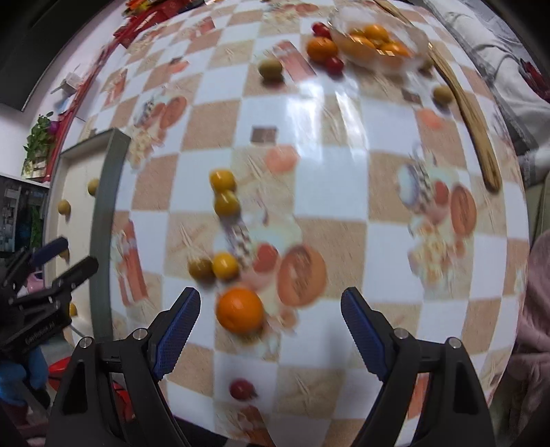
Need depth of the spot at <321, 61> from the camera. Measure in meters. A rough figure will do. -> 0.17
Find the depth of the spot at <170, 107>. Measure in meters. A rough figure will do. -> 0.22
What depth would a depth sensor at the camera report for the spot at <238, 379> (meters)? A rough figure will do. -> 0.17
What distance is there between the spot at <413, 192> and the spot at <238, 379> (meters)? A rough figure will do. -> 0.24
